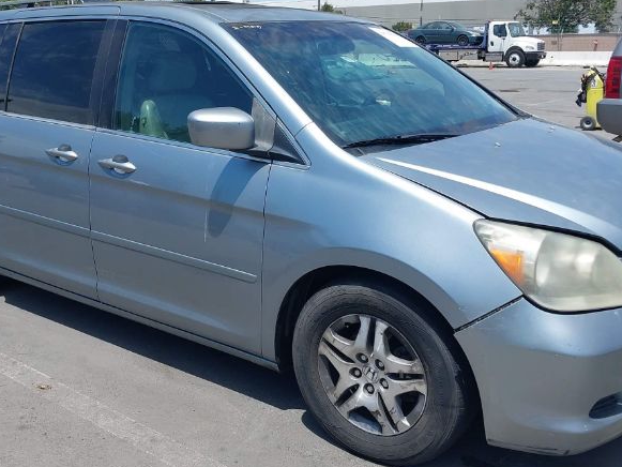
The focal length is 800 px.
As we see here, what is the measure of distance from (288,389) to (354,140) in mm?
1366

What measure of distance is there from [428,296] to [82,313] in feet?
9.60

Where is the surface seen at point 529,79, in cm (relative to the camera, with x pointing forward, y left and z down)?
(2781, -760, -536)

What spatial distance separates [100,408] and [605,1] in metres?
58.7

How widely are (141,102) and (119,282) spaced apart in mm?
935

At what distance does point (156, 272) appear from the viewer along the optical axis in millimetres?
3888

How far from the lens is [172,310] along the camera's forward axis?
3.88 m

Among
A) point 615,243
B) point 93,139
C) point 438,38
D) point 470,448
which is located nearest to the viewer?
point 615,243

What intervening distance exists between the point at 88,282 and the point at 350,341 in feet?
5.73

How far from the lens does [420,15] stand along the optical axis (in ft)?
248

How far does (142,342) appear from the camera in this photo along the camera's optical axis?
4.64 meters

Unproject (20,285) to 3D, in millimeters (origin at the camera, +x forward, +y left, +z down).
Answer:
(5658, 2075, 372)

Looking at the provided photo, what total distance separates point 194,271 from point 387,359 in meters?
1.07

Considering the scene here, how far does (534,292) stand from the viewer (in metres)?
2.79

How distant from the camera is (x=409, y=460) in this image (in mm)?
3187

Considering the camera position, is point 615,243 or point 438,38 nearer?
point 615,243

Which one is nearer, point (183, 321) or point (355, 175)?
point (355, 175)

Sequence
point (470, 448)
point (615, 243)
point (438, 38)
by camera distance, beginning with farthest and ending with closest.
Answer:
point (438, 38) → point (470, 448) → point (615, 243)

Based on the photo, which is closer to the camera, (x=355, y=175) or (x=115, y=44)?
(x=355, y=175)

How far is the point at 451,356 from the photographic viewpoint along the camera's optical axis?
2951 millimetres

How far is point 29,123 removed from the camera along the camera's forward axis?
449 centimetres

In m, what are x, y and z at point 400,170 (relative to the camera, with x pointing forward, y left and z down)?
(3.15, -0.35, -0.25)

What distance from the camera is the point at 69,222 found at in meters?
4.26
